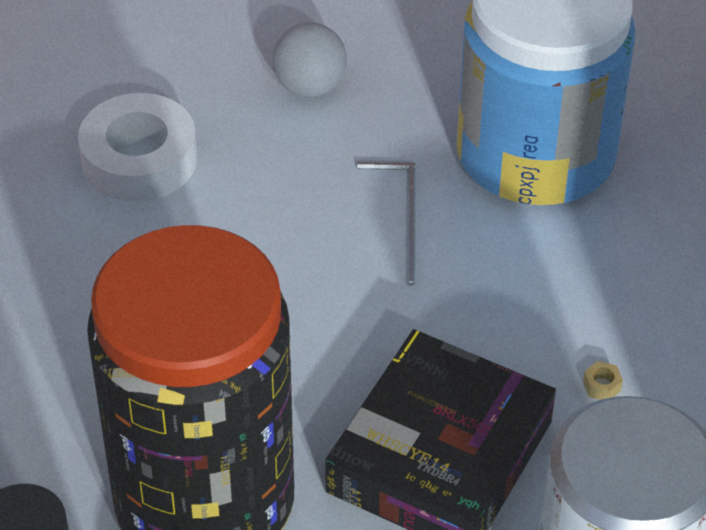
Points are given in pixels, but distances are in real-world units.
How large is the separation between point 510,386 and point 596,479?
15.2cm

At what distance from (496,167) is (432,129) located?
65 millimetres

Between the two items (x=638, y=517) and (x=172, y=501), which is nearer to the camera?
(x=638, y=517)

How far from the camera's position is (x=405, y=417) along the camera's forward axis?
884mm

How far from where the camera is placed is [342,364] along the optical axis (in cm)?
93.9

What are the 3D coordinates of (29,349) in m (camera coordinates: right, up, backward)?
(-0.156, -0.041, -0.944)

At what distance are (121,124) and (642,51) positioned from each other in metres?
0.29

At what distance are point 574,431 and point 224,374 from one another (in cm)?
13.8

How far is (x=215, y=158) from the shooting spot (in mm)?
1028

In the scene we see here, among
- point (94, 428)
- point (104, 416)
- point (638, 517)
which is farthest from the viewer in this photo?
point (94, 428)

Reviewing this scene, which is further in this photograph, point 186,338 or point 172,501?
point 172,501

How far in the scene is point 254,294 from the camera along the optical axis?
0.78 metres

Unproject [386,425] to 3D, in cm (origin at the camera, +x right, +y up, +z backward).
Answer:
(1.5, -7.2, -88.1)

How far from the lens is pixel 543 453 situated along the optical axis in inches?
35.64

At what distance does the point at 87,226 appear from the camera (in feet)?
3.27

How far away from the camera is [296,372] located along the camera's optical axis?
93.5cm

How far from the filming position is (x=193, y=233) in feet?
2.62
